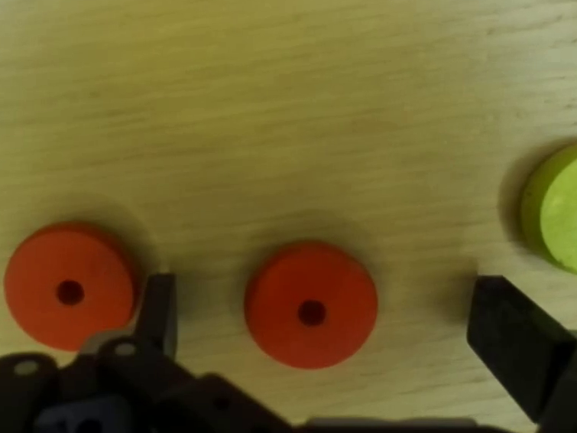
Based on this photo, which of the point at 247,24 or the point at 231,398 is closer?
the point at 231,398

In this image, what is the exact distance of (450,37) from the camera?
0.154m

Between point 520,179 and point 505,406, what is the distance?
71 millimetres

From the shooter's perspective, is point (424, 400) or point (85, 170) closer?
point (85, 170)

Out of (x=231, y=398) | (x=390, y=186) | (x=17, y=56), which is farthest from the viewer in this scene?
(x=390, y=186)

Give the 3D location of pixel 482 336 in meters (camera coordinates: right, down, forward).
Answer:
(0.052, 0.033, 0.161)

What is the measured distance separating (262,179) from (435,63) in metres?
0.055

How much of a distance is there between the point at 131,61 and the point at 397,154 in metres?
0.077

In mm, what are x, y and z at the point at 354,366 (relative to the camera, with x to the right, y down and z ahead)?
(20, 45, 174)

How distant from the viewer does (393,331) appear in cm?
17.3

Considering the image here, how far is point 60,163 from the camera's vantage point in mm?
149

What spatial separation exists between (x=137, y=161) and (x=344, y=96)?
5.9 centimetres

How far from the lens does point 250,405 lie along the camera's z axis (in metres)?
0.091

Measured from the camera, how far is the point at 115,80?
14.6 cm

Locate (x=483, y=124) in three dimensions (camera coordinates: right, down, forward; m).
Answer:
(0.052, -0.025, 0.161)

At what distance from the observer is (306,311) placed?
0.160m

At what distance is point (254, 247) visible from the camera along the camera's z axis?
0.530ft

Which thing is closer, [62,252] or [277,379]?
[62,252]

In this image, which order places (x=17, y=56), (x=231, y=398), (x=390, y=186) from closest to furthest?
(x=231, y=398) → (x=17, y=56) → (x=390, y=186)

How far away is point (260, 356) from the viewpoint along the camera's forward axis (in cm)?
17.0

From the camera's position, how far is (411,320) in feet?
0.566

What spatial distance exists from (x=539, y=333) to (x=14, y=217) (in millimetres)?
137

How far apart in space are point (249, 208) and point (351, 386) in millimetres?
65
